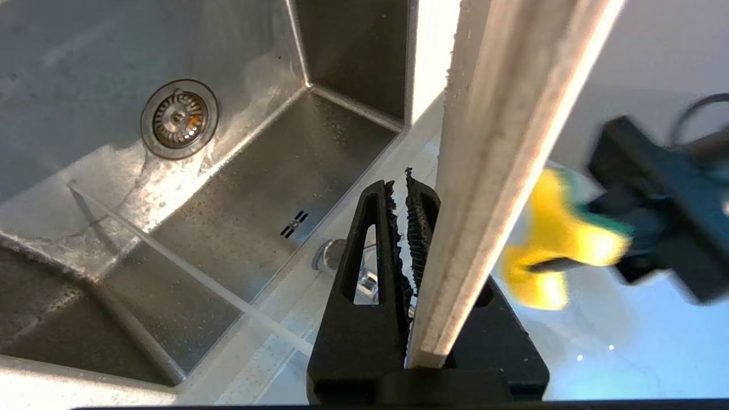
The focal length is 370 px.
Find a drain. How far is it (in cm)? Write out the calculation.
Pixel: (178, 124)
Edge pixels: (161, 156), (198, 82)
Span in pixels = √((198 − 161)² + (156 − 82)²) = 83 px
True span ≈ 11.4 cm
Distance = focal length × true span ÷ span in pixels = 370 × 11.4 ÷ 83 = 50.8 cm
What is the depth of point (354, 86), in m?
0.626
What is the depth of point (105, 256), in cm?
50.4
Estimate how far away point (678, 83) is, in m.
0.530
